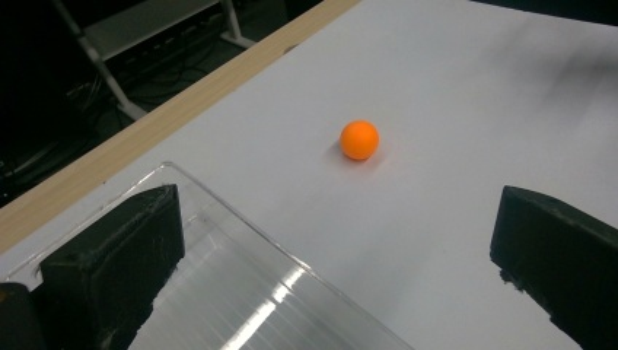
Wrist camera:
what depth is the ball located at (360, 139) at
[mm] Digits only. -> 318
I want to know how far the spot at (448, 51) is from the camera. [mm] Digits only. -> 460
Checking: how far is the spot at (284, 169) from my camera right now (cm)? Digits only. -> 35.4
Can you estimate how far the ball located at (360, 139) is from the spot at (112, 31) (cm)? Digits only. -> 177.9
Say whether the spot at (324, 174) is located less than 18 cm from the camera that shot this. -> No.
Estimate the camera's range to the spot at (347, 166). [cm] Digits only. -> 34.5
